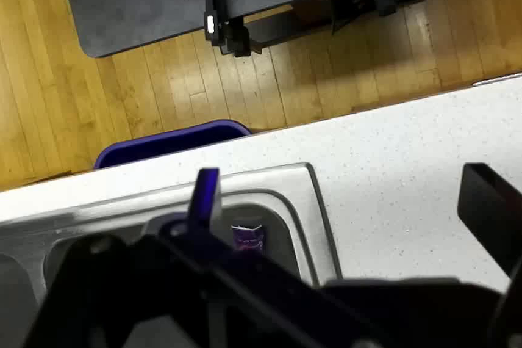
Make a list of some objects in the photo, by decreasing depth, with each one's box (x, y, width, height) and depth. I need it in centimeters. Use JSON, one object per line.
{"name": "blue plastic bin", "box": [93, 120, 158, 49], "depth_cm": 91.3}
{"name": "purple packet", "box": [231, 225, 34, 28], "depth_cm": 66.7}

